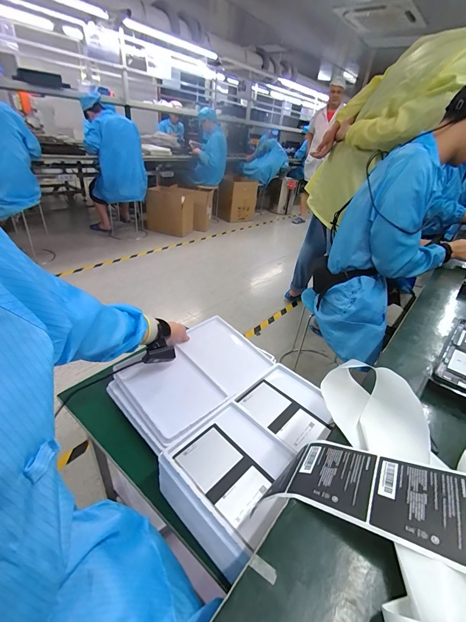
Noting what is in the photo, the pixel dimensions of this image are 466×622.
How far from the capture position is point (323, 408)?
557 millimetres

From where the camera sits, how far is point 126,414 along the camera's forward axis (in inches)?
23.43

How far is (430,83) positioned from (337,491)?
1551 mm

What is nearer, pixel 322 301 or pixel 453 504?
pixel 453 504

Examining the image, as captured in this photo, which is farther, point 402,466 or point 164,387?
point 164,387

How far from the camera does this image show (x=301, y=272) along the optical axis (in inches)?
73.95

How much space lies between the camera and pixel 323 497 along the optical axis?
11.35 inches

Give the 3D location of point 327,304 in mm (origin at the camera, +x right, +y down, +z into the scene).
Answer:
(365, -25, 1107)

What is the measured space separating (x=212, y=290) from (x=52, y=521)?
2146 mm

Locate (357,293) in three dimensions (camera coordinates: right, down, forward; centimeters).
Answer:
(43.2, -6.2, 100.1)

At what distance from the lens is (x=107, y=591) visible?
0.280 m

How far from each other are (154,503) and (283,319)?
1.542 m

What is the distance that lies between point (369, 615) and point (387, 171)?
1006mm

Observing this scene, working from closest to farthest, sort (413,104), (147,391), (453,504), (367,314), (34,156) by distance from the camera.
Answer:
(453,504) < (147,391) < (367,314) < (413,104) < (34,156)

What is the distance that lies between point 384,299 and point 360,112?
1.018m

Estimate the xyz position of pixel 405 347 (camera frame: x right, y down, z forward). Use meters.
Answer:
(0.339, 0.072, 0.566)

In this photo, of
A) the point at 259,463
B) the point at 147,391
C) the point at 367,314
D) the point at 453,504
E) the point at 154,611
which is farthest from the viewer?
the point at 367,314

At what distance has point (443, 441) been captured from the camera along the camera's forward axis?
0.373 metres

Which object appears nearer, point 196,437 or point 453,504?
point 453,504

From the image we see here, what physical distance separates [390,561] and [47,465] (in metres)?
0.294

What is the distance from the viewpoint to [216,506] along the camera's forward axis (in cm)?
40.1

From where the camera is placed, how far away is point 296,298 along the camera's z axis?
2.128 m

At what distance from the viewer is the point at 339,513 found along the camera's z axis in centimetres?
27.4
